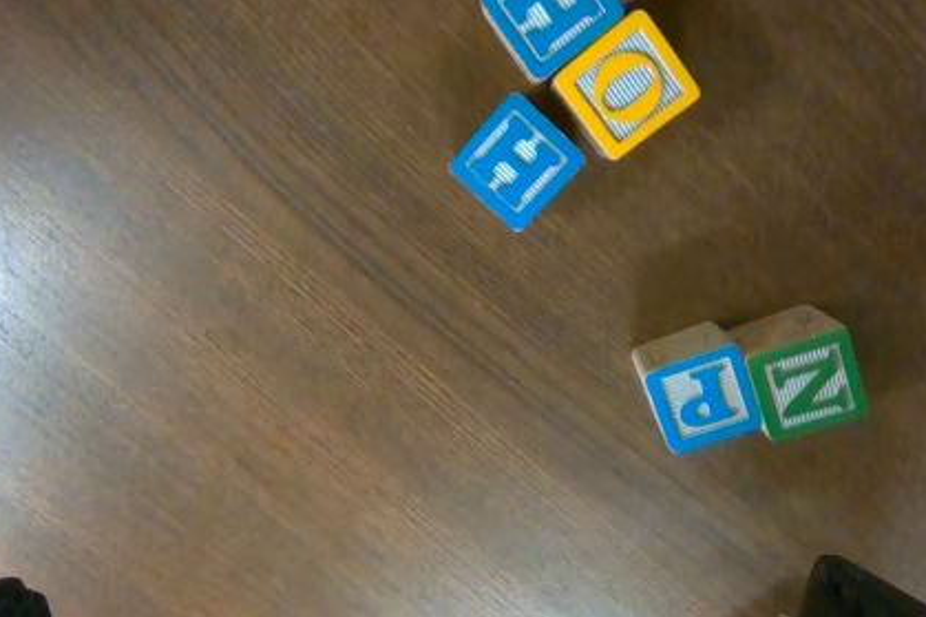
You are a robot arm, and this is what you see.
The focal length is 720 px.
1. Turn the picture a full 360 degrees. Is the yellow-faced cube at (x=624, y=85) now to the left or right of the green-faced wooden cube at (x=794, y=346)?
Left.
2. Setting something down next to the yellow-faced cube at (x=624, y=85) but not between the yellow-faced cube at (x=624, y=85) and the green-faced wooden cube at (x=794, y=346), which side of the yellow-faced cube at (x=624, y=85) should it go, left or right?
Left.
